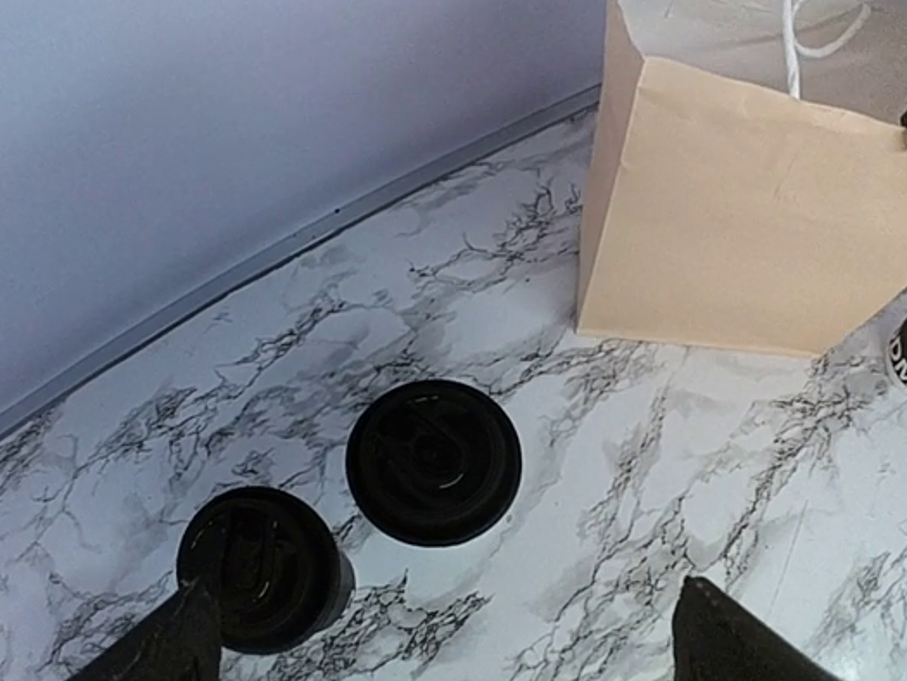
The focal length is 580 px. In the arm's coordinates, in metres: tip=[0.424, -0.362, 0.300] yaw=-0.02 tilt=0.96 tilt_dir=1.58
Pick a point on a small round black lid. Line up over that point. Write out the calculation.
Small round black lid: at (434, 451)
Where the gripper would land: (472, 626)
Offset right in the image ~ -0.015 m
Offset up in the image ~ 0.086 m
Image right, in the arm's axes = (cos(yaw), sin(yaw)) = (cos(-0.02), sin(-0.02)) = (1.000, -0.020)
Image up, in the arm's axes = (-sin(yaw), cos(yaw)) = (0.020, 1.000)
Move = offset right * image right + offset up * image up = -0.015 * (1.000, -0.020) + 0.086 * (0.020, 1.000) = (-0.013, 0.086) m
Goal = tip + move = (0.424, -0.362) + (-0.013, 0.086) = (0.411, -0.276) m
Distance to move = sqrt((-0.013)**2 + 0.086**2) = 0.087 m
Already lined up (within 0.02 m)? 0.087 >= 0.02, so no
